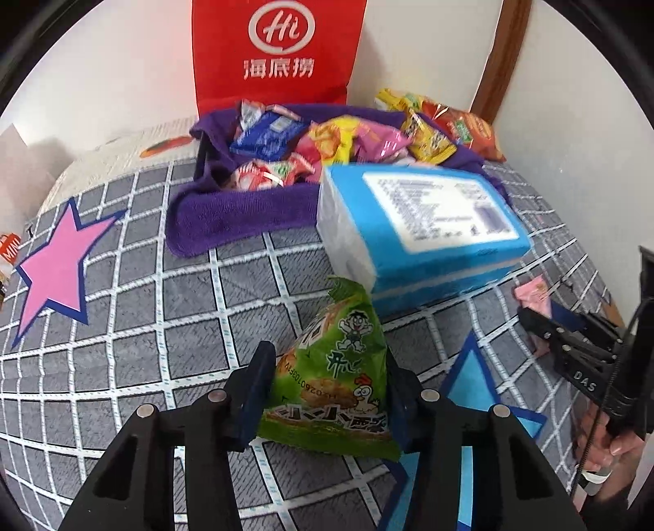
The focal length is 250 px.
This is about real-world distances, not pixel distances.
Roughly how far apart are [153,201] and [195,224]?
3.45 inches

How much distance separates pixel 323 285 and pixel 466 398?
12.4 centimetres

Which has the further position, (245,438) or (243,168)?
(243,168)

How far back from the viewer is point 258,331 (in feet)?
0.465

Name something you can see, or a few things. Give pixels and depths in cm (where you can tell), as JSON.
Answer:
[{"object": "red paper bag", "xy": [278, 53]}, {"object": "blue tissue pack", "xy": [429, 229], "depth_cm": 12.6}, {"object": "green triangular snack packet", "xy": [333, 388], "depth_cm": 8.2}, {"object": "pink packet", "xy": [531, 294], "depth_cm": 17.0}]

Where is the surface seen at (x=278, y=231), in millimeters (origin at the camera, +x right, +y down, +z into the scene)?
(-34, -40, 186)

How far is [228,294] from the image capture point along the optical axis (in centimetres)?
15.3

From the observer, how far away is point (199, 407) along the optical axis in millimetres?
66

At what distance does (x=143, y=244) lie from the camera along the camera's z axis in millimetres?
163

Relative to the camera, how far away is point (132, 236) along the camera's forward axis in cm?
16.6

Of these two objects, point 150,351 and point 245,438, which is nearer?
point 245,438

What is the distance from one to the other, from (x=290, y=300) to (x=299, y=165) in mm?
113

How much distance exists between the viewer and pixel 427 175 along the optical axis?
15.7cm

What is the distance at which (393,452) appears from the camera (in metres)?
0.091

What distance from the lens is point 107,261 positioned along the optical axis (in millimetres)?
150

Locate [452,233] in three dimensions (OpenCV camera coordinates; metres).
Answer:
(0.075, -0.029, 0.129)

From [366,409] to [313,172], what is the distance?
17.6cm

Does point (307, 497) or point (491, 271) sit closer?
point (307, 497)
